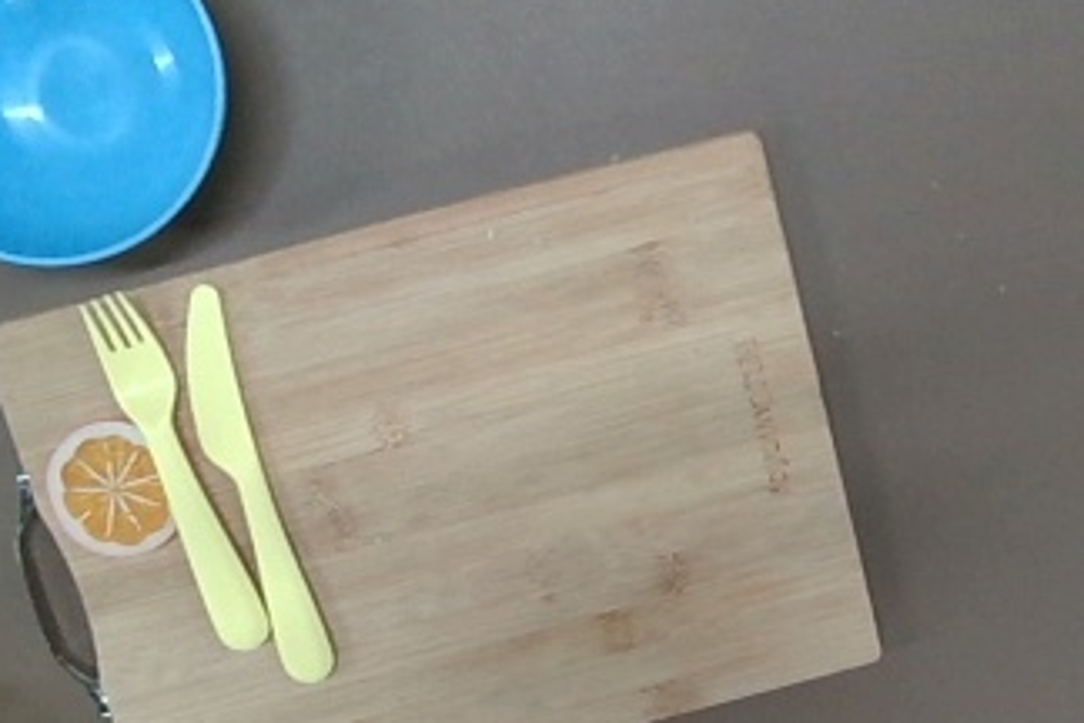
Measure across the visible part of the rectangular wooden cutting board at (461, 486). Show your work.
True size ≈ 32.4 cm
Endpoints: (79, 583), (822, 395)
Apparent size = √((822 - 79)² + (583 - 395)²) = 766 px
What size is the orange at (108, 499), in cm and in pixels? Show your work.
True size ≈ 5.7 cm
Endpoints: (82, 426), (129, 555)
Apparent size = √((129 - 82)² + (555 - 426)²) = 137 px
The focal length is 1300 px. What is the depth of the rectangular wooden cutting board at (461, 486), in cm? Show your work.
Depth = focal length × true size / apparent size = 1300 × 32.4 / 766 = 55.0 cm
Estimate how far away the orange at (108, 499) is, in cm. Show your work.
Depth = focal length × true size / apparent size = 1300 × 5.7 / 137 = 54.1 cm
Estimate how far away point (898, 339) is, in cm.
56.5
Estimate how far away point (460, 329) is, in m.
0.539
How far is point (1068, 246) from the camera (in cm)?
56.3
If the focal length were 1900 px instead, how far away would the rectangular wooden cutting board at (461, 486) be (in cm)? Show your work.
Depth = focal length × true size / apparent size = 1900 × 32.4 / 766 = 80.4 cm
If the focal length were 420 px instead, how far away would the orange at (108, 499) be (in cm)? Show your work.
Depth = focal length × true size / apparent size = 420 × 5.7 / 137 = 17.5 cm
